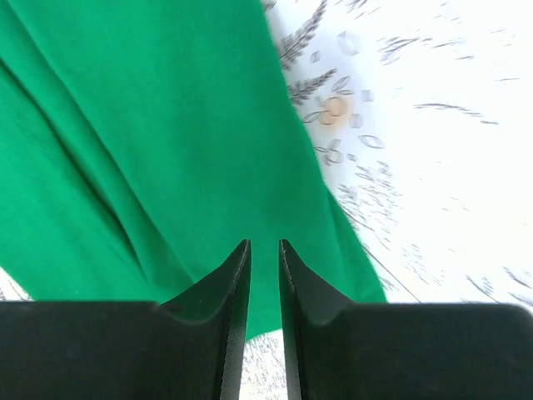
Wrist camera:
(1) Figure out whether the flowery cloth near x=410, y=91 lies left or right of the hand.
Solution: right
(2) Does the end effector need a leftward or rightward shift to align with the green t-shirt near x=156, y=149?
Solution: left
(3) After going 3.2 cm forward, am I still short of the flowery cloth near x=410, y=91? Return a boolean.
Solution: true
(4) How far forward must the end effector still travel before its fingertips draw level with the green t-shirt?
Solution: 4.7 cm
